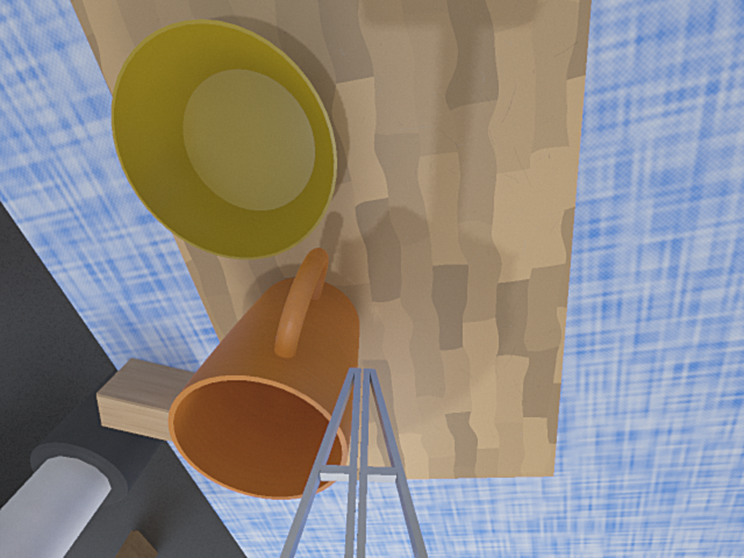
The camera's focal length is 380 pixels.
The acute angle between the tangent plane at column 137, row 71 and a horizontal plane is 66 degrees.
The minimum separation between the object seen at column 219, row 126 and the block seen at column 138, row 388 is 0.133 m.
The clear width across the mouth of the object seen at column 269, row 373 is 0.080 m.
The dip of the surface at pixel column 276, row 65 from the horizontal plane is 62 degrees.
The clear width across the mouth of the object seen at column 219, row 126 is 0.105 m.
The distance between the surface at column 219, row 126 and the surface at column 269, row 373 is 0.135 m.
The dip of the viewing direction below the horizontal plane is 61 degrees.
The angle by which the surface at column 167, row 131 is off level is 60 degrees.
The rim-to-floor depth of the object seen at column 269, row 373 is 0.092 m.
